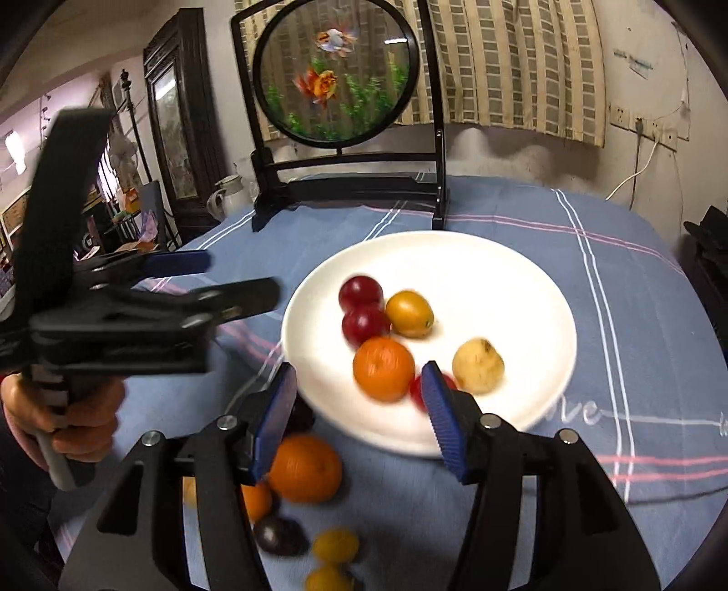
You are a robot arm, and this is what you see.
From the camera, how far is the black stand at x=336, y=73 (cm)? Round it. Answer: 33 centimeters
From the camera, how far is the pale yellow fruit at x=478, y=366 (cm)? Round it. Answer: 17 centimeters
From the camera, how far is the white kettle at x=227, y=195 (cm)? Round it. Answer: 94 centimeters
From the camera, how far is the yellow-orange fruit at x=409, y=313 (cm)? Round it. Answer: 22 centimeters
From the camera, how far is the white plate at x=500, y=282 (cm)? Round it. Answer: 27 centimeters
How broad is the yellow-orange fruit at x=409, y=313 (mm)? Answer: 35 millimeters
